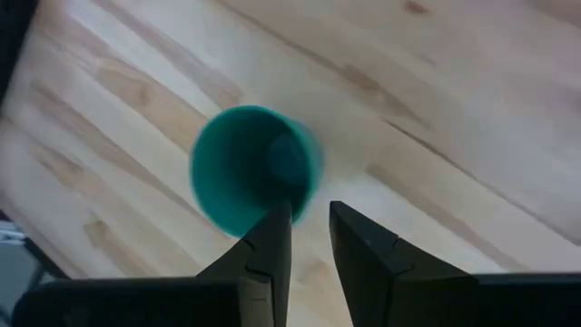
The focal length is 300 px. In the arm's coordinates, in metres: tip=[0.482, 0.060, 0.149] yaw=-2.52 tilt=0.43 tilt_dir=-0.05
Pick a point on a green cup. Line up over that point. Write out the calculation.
Green cup: at (257, 155)
Where the gripper would land: (362, 168)
Gap right in the picture: about -0.087 m
Gap up in the picture: about 0.011 m
Picture right, in the arm's axes = (cos(yaw), sin(yaw)) = (cos(-2.52), sin(-2.52)) = (-0.813, -0.582)
Picture up, in the arm's axes = (-sin(yaw), cos(yaw)) = (0.582, -0.813)
Move = gap right * picture right + gap up * picture up = -0.087 * (-0.813, -0.582) + 0.011 * (0.582, -0.813) = (0.077, 0.042) m
New position = tip + move = (0.482, 0.060) + (0.077, 0.042) = (0.559, 0.102) m
Distance to move = sqrt(0.077^2 + 0.042^2) = 0.088 m
Already lined up (within 0.02 m)? 0.088 >= 0.02, so no
